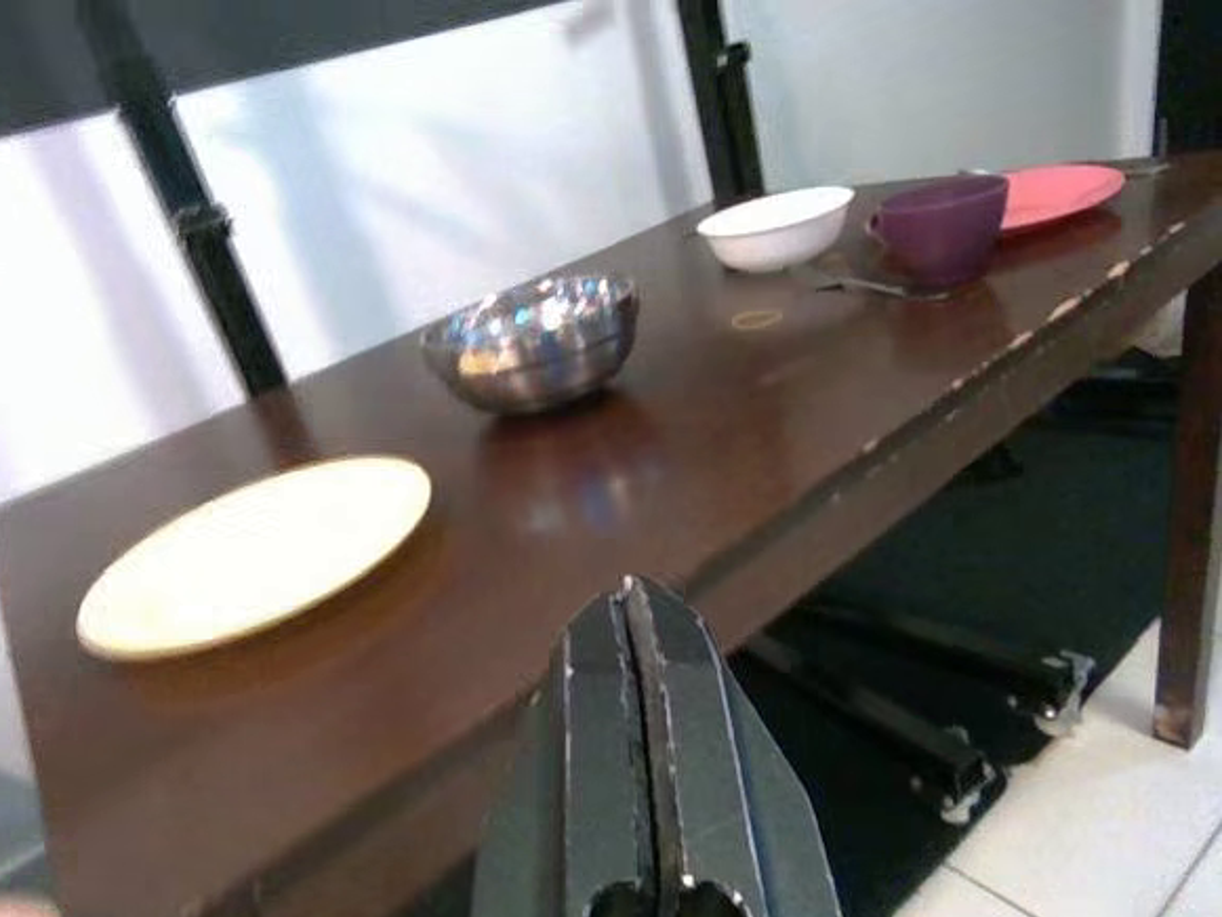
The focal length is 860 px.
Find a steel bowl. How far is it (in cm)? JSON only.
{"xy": [528, 339], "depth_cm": 57.9}
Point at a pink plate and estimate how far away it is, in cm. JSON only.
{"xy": [1061, 196], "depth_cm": 72.4}
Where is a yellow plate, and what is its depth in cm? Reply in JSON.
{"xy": [253, 554], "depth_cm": 53.0}
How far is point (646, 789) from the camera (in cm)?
7.4
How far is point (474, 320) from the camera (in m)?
0.686
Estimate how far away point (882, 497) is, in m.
0.469
